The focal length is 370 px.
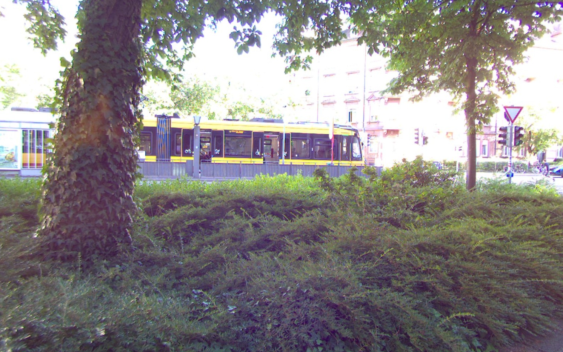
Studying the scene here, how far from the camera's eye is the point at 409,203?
646cm

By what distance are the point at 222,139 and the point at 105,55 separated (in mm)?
18572

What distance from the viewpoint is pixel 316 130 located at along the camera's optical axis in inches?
922

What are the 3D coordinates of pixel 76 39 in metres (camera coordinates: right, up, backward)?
(-1.83, 1.18, -3.18)

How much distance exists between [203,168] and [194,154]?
2.87 feet

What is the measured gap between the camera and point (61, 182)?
3.10 metres

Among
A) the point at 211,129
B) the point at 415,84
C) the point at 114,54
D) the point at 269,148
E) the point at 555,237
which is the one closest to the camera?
the point at 114,54

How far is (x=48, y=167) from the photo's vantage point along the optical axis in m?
3.15

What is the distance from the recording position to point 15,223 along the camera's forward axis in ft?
13.8

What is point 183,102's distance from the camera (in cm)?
3622

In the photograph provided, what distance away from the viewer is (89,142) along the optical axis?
3223mm

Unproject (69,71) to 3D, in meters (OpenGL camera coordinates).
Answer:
(-1.91, 0.90, -3.20)

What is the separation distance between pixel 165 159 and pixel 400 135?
3336 cm

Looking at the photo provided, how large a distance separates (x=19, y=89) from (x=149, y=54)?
3537 centimetres

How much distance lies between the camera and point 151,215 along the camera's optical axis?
18.2 feet

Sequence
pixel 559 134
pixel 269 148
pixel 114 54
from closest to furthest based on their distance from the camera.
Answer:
pixel 114 54 → pixel 269 148 → pixel 559 134

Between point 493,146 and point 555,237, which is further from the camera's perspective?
point 493,146

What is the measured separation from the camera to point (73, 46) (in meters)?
3.19

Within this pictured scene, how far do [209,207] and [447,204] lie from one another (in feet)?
12.6

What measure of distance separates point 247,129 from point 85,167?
19.2m

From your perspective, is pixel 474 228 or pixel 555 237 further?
pixel 555 237

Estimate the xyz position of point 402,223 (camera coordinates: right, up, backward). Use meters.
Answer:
(1.50, -0.56, -4.75)

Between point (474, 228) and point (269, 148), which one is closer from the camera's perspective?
point (474, 228)
